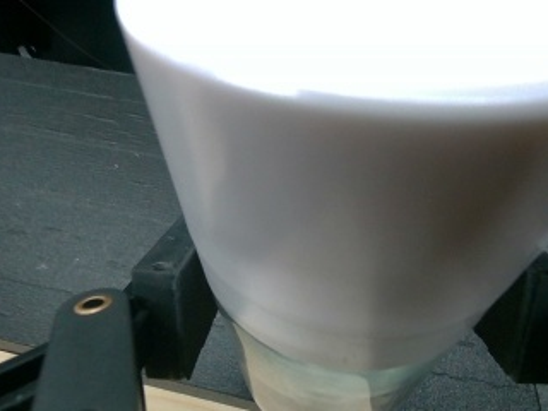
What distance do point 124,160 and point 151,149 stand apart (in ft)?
0.052

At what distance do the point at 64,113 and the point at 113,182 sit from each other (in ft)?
0.258

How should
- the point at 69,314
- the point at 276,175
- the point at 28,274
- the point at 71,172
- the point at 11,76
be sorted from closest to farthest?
1. the point at 276,175
2. the point at 69,314
3. the point at 28,274
4. the point at 71,172
5. the point at 11,76

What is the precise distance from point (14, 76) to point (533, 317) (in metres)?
0.329

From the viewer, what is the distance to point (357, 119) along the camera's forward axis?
35mm

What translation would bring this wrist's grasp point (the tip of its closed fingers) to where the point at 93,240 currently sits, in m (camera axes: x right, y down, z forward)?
(-0.100, 0.010, 0.065)

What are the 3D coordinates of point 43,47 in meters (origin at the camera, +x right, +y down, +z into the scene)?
(-0.984, -0.681, 1.667)

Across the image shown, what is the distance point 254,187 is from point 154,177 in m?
0.171

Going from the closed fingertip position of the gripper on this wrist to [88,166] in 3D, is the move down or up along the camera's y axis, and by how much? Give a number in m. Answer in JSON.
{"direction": "up", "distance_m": 0.028}

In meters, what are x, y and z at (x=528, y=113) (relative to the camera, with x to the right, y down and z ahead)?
(0.025, -0.009, 0.034)

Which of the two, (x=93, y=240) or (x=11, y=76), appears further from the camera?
(x=11, y=76)

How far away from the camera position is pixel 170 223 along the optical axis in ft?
0.598

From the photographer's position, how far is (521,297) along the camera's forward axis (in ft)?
0.228

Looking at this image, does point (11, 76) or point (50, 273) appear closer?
point (50, 273)

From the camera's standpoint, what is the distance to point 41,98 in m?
0.256

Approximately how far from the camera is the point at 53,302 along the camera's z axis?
0.510ft

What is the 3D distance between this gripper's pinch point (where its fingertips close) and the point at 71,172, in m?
0.161

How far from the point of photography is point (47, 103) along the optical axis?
0.827ft

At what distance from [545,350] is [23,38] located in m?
2.095

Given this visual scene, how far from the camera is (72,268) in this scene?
0.167m

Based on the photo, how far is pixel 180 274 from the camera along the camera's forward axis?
0.075 m

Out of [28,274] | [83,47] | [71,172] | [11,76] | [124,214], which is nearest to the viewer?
[28,274]

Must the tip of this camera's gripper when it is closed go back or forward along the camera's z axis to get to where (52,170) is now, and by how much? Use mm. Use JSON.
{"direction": "forward", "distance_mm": 98}

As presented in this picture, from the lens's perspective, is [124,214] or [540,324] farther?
[124,214]

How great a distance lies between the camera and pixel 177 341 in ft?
0.248

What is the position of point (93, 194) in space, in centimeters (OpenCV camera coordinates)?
(-9.2, -0.6, 19.7)
